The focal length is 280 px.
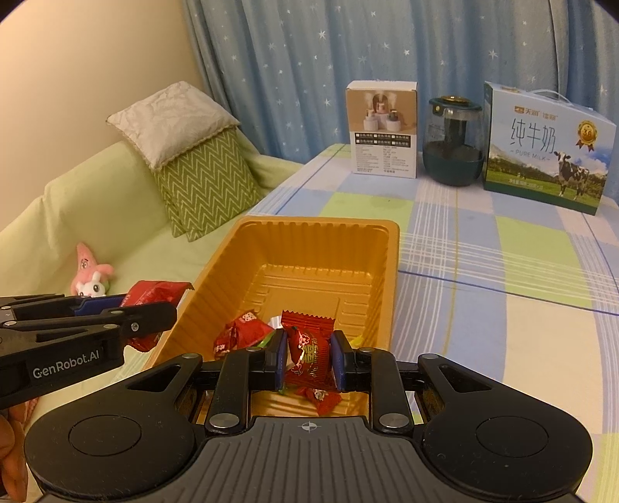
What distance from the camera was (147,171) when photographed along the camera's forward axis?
1010 mm

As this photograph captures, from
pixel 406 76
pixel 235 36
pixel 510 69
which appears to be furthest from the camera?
pixel 235 36

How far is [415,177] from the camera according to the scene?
52.5cm

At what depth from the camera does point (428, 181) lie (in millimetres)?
514

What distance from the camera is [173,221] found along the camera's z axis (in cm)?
111.9

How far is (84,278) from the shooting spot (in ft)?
2.933

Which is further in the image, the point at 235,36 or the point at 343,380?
the point at 235,36

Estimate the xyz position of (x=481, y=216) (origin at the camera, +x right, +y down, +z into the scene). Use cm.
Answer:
(28.4, -8.4, 41.2)

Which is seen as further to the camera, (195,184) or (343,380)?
(195,184)

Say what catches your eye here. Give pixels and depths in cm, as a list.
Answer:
- red candy [308,354]: 12.9 cm

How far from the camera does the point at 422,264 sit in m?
0.358

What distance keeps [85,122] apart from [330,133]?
1072 mm

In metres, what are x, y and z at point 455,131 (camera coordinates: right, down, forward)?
(0.266, -0.245, 0.434)

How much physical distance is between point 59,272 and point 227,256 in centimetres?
108.5

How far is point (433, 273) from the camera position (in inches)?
13.52

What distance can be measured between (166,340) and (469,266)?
0.368 meters

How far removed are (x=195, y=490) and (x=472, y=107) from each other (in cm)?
57.2

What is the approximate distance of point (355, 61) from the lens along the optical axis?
74.5 centimetres
